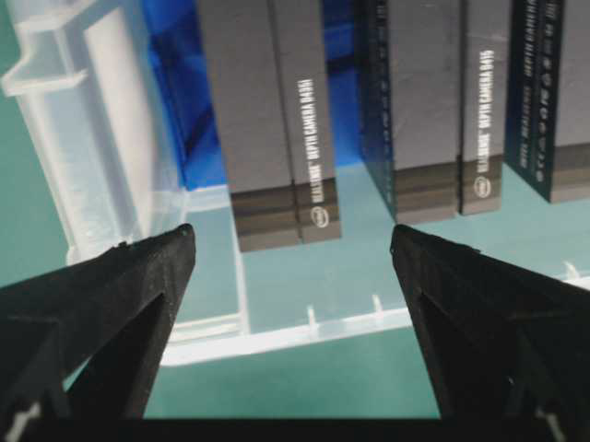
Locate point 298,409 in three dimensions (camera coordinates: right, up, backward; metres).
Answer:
(0.011, -0.164, -0.497)

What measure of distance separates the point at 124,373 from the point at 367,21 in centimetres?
21.5

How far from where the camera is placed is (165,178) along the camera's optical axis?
308 millimetres

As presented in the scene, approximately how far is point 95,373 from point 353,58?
251 mm

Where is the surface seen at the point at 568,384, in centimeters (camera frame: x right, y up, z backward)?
(4.1, -2.5, -8.5)

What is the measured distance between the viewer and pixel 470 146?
10.72 inches

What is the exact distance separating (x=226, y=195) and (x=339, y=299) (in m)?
0.12

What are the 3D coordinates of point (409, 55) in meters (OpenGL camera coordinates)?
(0.054, 0.070, -0.254)

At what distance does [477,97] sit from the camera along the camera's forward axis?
262 millimetres

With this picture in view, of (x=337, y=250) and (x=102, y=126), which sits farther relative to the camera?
(x=337, y=250)

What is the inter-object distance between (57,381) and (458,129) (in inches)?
8.68

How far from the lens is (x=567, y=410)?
8.3cm

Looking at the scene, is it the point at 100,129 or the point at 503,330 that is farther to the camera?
the point at 100,129

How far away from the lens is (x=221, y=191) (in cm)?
35.7

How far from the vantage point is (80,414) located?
122mm

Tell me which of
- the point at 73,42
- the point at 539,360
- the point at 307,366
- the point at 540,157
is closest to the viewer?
the point at 539,360

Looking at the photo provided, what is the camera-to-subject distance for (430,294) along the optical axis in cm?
13.1

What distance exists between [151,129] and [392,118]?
11.6 cm

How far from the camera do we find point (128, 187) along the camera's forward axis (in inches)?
9.49

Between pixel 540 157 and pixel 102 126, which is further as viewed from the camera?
pixel 540 157

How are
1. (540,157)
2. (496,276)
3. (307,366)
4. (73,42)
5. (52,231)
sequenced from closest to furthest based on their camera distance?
1. (496,276)
2. (73,42)
3. (540,157)
4. (52,231)
5. (307,366)

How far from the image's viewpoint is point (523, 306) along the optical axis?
96 mm

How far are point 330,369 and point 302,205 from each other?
243 mm
